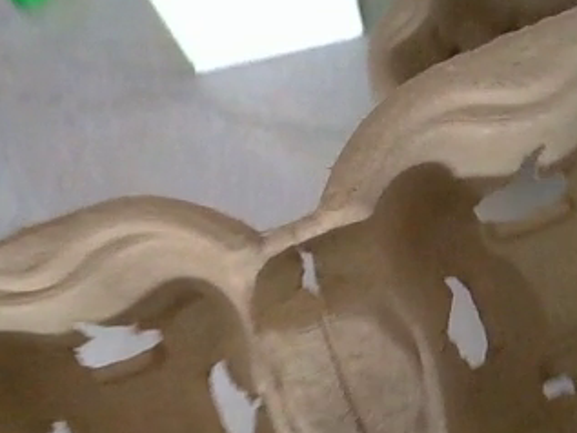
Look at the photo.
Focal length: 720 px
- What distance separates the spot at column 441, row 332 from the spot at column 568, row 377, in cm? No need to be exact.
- 4 cm.
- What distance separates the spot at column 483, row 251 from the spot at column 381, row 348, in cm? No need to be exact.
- 5 cm.
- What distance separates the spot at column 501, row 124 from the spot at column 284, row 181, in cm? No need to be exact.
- 27 cm.
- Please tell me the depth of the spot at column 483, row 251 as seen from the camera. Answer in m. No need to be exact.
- 0.18 m.
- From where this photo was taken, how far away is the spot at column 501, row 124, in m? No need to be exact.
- 0.15 m.
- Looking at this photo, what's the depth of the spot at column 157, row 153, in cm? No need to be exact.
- 45 cm.
